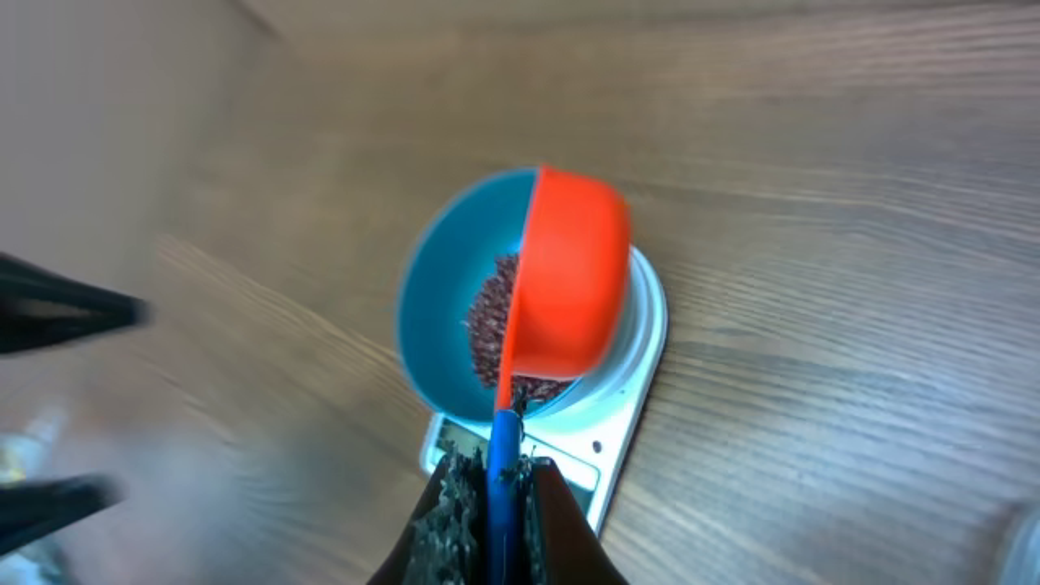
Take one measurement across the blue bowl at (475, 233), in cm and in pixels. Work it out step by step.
Physical size ≈ 15.5 cm
Edges: (436, 409), (478, 184)
Size in the image = √((478 − 436)² + (409 − 184)²) = 229 px
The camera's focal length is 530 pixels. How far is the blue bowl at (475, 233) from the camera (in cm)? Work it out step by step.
Distance from the camera = focal length × physical size ÷ size in the image = 530 × 15.5 ÷ 229 = 35.9 cm
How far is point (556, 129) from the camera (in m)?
0.490
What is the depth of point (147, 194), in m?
0.857
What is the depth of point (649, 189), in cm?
41.8
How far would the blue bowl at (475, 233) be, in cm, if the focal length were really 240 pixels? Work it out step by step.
Distance from the camera = focal length × physical size ÷ size in the image = 240 × 15.5 ÷ 229 = 16.2 cm
